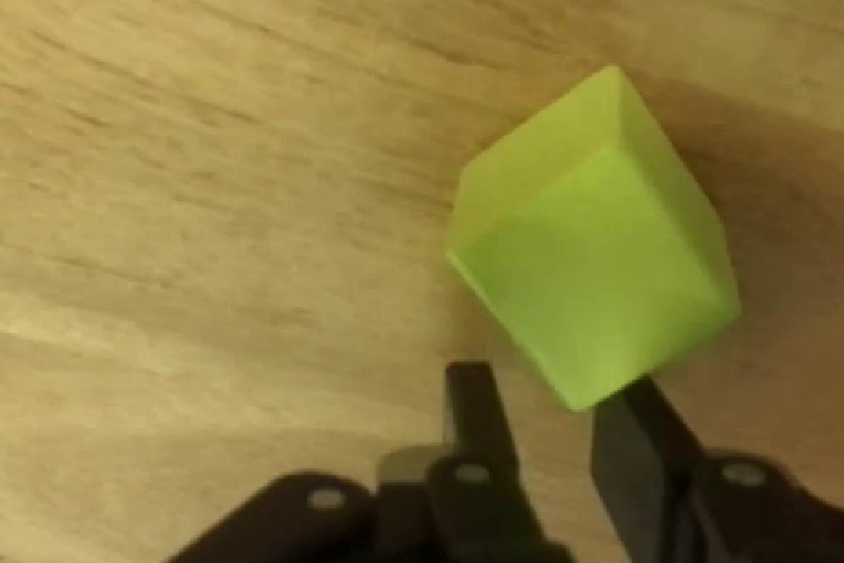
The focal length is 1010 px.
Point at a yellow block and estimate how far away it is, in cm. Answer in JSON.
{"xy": [598, 269], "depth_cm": 13.1}
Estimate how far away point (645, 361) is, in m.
0.140
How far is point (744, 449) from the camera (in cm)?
18.8
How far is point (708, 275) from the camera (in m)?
0.133
